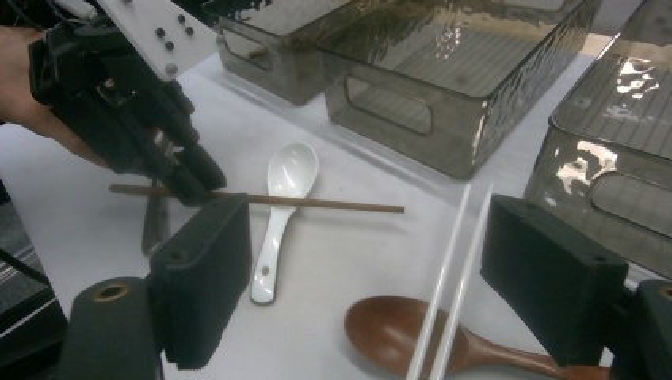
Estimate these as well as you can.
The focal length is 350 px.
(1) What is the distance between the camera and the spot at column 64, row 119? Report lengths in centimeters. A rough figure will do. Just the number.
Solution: 19
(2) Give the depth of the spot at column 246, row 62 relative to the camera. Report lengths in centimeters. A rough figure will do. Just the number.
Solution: 38
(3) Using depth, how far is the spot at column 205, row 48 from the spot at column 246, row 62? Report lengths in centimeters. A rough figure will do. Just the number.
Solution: 18
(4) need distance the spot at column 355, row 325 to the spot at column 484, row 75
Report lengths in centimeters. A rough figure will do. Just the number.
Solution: 30
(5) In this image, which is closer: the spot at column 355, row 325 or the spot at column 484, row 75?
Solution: spot at column 355, row 325
